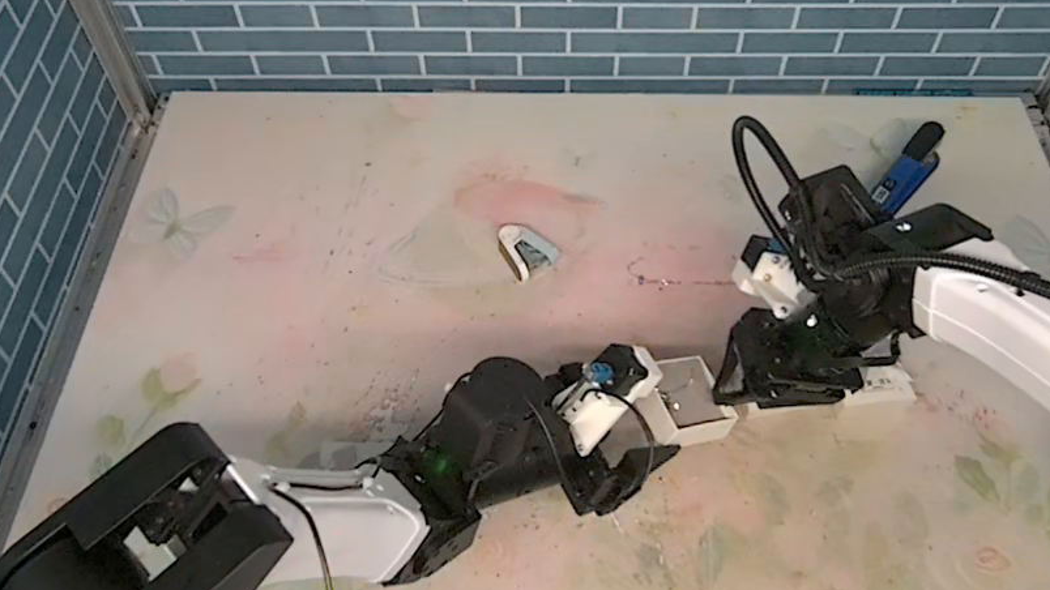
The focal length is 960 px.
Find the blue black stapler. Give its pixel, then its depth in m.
(918, 161), 1.119 m
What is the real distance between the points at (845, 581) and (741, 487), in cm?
12.0
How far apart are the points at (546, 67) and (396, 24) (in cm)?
19.8
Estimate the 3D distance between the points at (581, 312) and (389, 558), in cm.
44.0
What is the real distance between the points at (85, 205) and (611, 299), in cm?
63.7
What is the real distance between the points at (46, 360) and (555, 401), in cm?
61.2
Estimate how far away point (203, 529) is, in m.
0.506
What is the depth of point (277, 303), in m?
1.048
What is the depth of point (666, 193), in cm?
118.5
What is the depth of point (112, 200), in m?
1.194
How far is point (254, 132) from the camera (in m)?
1.212
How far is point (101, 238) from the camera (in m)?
1.160
